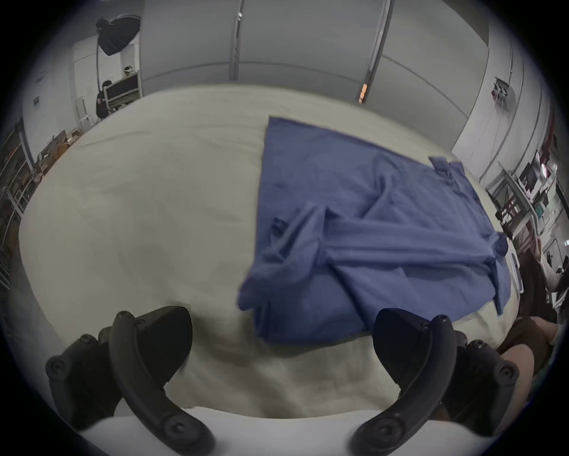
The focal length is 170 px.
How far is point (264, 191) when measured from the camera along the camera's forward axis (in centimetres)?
14.0

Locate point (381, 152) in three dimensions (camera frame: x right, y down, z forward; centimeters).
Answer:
(15.7, -12.4, 22.8)

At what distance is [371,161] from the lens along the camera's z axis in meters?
0.204

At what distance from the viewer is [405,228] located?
0.487 ft

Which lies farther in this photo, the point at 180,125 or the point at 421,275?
the point at 180,125

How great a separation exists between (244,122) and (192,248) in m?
0.215

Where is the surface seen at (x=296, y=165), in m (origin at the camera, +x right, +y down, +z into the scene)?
(0.012, -0.067, 0.170)

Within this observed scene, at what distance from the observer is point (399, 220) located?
14.4 cm

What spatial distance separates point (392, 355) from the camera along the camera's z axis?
0.246ft

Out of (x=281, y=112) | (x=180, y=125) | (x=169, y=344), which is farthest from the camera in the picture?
(x=281, y=112)

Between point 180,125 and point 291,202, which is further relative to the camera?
point 180,125

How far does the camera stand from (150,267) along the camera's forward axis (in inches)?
3.44

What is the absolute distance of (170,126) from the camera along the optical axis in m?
0.203

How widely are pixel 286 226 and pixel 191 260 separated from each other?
70 mm

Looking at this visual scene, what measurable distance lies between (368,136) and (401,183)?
155 millimetres

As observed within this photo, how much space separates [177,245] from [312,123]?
0.279 meters

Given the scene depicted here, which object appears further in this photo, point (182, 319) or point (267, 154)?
point (267, 154)

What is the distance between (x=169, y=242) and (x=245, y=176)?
0.285ft

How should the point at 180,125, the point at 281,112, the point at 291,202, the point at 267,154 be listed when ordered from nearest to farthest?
the point at 291,202 < the point at 267,154 < the point at 180,125 < the point at 281,112

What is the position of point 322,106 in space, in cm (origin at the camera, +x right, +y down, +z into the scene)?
(10.0, -32.3, 36.4)

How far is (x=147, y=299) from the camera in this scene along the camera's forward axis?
0.076m

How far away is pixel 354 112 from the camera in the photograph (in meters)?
0.407

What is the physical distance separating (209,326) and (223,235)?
6.0 cm
